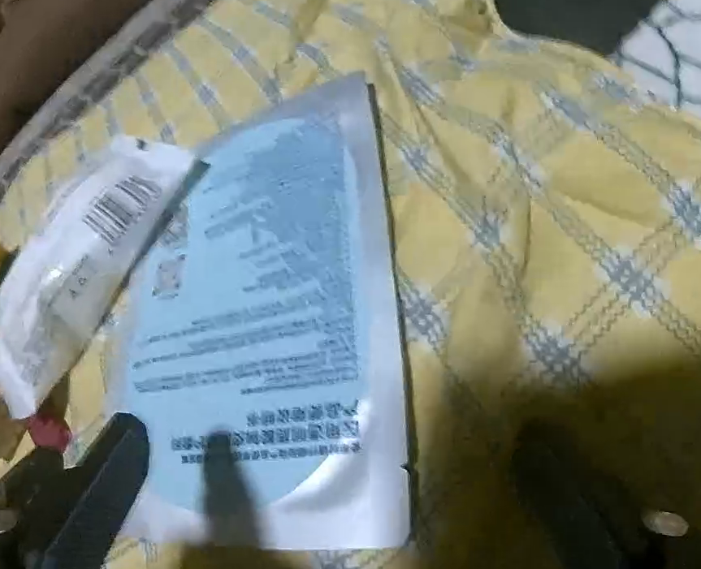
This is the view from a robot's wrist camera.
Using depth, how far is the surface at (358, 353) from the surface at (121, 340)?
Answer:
104mm.
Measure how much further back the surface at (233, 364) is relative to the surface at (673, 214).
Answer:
40mm.
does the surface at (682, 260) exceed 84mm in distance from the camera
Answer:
Yes.
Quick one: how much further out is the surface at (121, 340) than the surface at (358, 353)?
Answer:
45mm.
